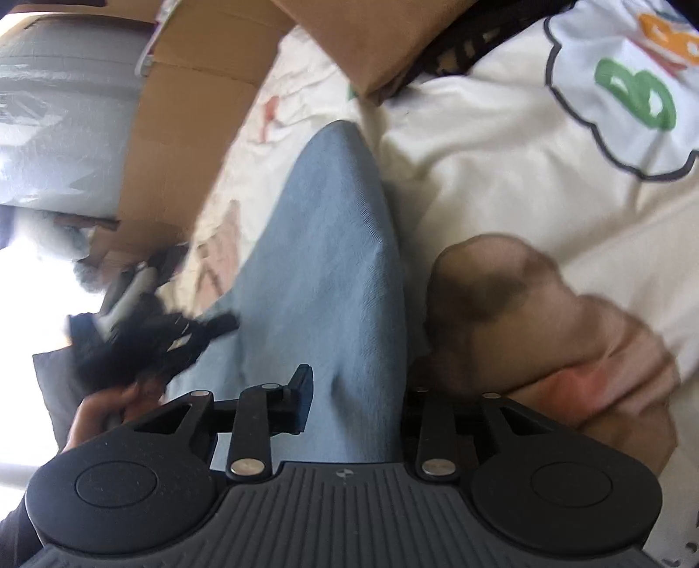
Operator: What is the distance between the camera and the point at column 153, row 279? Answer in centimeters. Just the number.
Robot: 77.6
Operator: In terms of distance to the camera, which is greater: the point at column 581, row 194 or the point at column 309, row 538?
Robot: point at column 581, row 194
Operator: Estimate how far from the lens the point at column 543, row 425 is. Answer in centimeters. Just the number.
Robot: 6.6
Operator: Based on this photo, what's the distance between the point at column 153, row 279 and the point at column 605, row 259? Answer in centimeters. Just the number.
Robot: 92.1
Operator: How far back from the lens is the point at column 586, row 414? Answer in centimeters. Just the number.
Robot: 9.6
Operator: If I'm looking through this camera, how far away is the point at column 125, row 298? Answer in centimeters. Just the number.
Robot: 71.8
